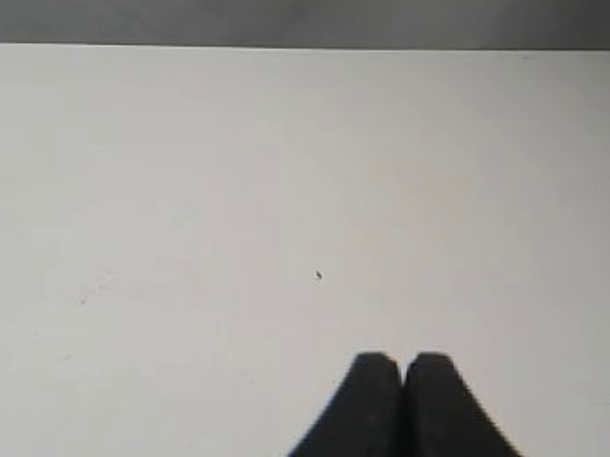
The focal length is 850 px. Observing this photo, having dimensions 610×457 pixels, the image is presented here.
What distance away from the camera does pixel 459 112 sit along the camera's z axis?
587 mm

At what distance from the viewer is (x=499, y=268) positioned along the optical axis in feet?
1.442

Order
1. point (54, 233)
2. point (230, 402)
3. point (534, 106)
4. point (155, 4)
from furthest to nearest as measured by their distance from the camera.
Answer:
1. point (155, 4)
2. point (534, 106)
3. point (54, 233)
4. point (230, 402)

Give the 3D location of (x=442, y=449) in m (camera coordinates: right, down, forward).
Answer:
(0.014, 0.023, 0.088)

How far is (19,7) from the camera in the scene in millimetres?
926

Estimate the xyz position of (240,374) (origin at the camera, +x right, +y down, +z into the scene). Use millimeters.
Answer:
(-28, 64, 382)

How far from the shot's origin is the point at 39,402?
37.2 cm

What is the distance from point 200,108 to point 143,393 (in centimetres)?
26.5

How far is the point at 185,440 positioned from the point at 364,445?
0.275m

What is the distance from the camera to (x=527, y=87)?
618 mm

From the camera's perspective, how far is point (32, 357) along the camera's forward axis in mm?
395

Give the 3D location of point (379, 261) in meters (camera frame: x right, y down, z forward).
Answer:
(0.039, 0.017, 0.447)

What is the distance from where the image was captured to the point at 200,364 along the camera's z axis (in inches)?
15.27

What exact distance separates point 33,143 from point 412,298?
0.273 m

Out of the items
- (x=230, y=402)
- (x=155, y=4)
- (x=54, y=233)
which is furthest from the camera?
(x=155, y=4)

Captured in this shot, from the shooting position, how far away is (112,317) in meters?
0.416

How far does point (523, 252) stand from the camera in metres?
0.450

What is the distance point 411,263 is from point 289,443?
0.134 metres

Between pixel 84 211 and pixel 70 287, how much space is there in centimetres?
6.7

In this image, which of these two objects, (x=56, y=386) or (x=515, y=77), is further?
(x=515, y=77)

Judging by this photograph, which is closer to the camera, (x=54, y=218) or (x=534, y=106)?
(x=54, y=218)

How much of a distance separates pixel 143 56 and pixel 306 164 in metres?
0.204

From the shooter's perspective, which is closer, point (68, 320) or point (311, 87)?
point (68, 320)
